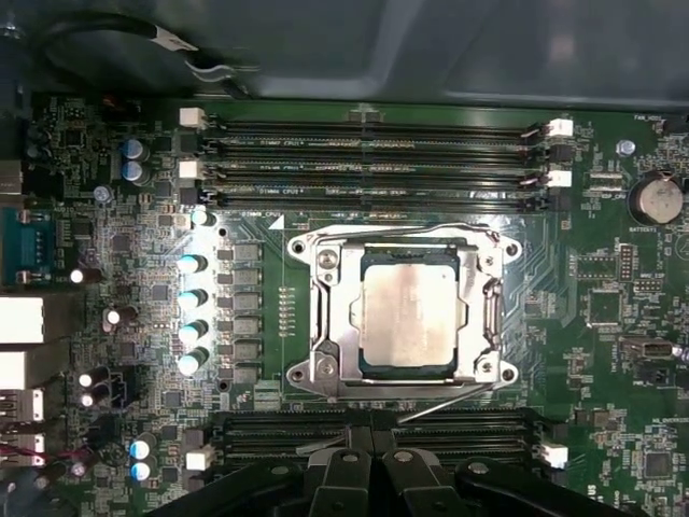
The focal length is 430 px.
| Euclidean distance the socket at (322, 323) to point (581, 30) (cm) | 13.9 |
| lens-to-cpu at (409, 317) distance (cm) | 18.3 |
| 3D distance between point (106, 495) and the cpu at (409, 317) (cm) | 15.5 |
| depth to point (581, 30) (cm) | 12.9 |
